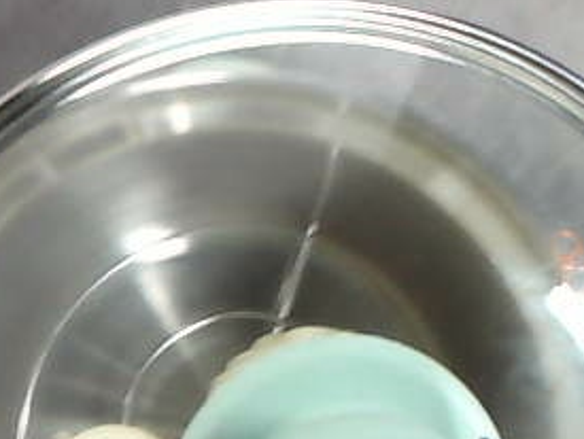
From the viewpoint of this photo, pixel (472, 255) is 0.180 m away.
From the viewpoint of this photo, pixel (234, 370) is 0.135 m away.
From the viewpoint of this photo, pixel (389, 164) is 0.176 m away.
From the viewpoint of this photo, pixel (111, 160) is 0.168 m away.
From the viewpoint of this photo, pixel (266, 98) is 0.167 m away.
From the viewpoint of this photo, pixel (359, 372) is 0.120 m away.
